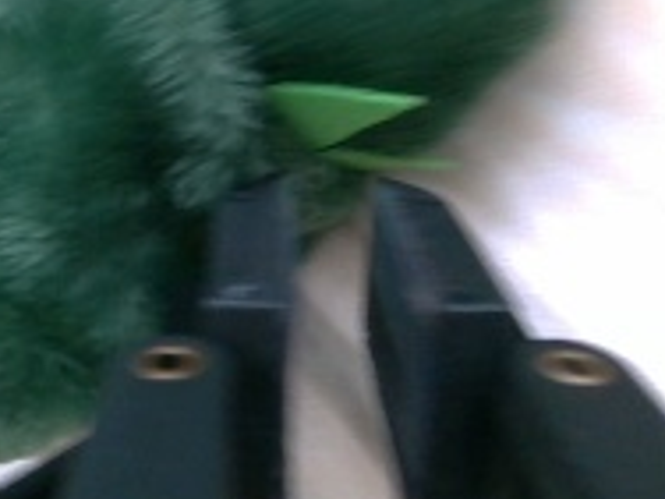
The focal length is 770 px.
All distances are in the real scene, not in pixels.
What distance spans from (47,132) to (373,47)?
4.2 centimetres

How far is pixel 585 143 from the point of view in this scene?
144 mm

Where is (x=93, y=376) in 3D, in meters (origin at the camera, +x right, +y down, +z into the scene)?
(-0.029, 0.016, 0.093)

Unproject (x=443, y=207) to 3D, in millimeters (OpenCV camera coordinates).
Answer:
(13, -5, 94)

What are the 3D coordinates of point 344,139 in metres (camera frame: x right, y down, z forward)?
(0.001, -0.015, 0.108)

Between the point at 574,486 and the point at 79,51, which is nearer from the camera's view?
the point at 574,486

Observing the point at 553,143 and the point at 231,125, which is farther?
the point at 553,143

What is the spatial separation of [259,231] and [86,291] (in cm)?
2.3

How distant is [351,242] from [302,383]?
0.025 m

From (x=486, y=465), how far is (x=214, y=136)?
0.047 metres

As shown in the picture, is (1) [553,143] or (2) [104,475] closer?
(2) [104,475]

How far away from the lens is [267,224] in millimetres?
89

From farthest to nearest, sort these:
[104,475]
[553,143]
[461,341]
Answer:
[553,143] > [461,341] > [104,475]

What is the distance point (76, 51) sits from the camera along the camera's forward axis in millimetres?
84

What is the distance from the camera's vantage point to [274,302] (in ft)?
0.248

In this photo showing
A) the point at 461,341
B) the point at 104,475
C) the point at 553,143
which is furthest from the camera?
the point at 553,143

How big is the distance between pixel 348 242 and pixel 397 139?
1.8 centimetres

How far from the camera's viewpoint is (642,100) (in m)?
0.147

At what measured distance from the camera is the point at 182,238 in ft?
0.312

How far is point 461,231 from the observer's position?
3.54 inches

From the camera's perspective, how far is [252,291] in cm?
7.7

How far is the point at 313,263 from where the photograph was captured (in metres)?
0.124
